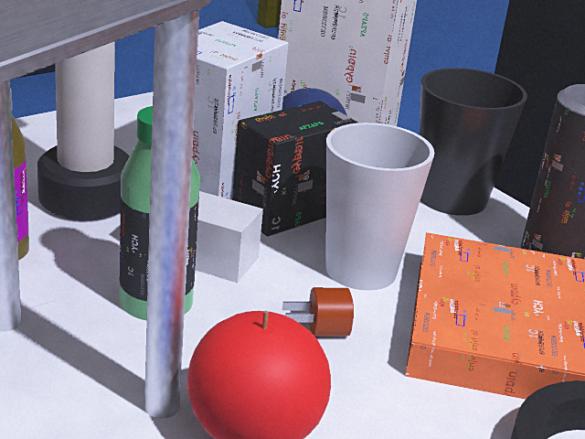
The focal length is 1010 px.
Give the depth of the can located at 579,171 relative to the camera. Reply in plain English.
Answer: Roughly 68.3cm from the viewpoint.
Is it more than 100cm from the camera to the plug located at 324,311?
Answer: no
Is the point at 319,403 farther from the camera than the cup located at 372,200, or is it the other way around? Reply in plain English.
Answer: The cup located at 372,200 is deeper.
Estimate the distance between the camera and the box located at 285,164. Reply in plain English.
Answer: Somewhere near 72.3cm.
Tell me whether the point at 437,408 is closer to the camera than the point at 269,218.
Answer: yes
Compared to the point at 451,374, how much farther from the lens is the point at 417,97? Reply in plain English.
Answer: Roughly 212.0cm farther from the camera.
